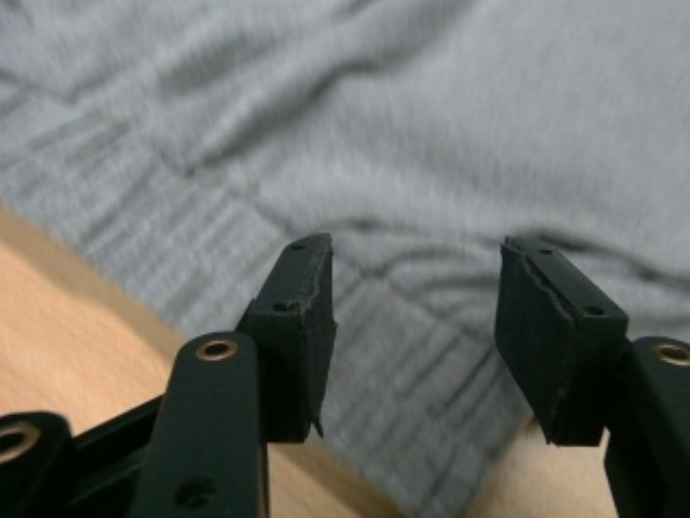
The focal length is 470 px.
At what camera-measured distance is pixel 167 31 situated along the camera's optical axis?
0.187 m

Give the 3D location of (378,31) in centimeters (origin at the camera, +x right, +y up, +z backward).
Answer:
(1.3, 8.4, -17.3)

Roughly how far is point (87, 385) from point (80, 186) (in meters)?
0.062

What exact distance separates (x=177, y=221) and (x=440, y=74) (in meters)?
0.103

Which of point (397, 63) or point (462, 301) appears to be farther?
point (397, 63)

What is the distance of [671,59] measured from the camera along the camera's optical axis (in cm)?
16.5

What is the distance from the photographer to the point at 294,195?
0.144 meters

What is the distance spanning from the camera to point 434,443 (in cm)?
9.4

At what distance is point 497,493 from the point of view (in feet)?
0.301

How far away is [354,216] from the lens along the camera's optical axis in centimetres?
13.5

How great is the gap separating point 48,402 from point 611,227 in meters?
0.146

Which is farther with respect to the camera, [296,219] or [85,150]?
[85,150]

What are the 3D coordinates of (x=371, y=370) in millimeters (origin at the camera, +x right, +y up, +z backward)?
(6, -24, -102)

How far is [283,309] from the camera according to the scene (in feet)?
0.240

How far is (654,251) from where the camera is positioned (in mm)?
121

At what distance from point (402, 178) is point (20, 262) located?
113 millimetres

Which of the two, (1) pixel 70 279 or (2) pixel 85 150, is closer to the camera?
(1) pixel 70 279
